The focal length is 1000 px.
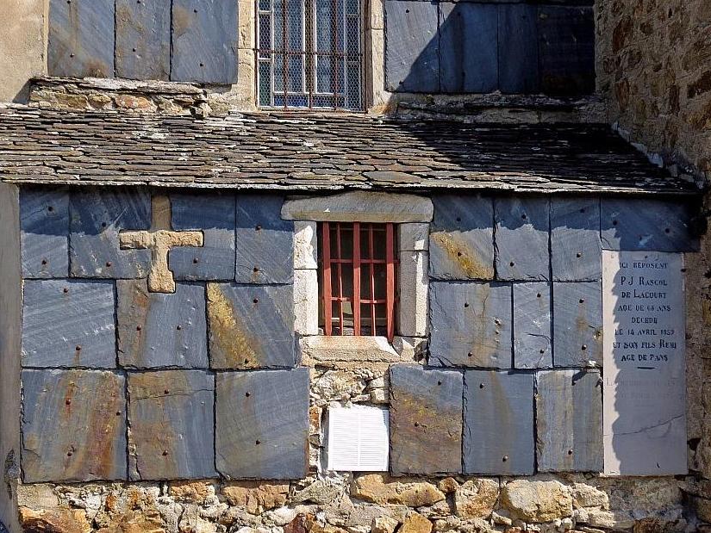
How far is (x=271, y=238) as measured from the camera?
6.62 metres

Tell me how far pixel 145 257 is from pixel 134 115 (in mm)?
1491

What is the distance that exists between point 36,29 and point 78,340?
2.62 meters

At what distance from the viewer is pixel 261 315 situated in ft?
21.7

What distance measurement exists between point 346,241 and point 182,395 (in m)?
1.53

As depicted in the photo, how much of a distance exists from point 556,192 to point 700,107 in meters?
1.19

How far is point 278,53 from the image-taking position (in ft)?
26.6

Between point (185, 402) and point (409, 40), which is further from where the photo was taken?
point (409, 40)

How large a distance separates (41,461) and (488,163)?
362 cm

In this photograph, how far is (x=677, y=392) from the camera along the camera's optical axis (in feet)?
23.0

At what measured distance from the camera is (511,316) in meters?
6.85

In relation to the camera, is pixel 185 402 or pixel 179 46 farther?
pixel 179 46

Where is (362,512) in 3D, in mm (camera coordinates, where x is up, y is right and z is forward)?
(-1652, 46, 6708)

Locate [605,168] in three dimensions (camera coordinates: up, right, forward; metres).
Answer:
(0.71, 1.80, 7.22)

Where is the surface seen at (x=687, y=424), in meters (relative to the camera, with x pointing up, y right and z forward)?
(-1.10, 2.32, 7.01)

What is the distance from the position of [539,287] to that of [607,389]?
2.81 feet

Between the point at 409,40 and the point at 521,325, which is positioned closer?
the point at 521,325

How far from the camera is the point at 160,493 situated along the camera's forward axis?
21.3 ft

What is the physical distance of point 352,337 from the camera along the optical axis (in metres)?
6.84

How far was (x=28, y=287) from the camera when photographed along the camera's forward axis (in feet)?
20.8

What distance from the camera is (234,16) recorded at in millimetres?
7847
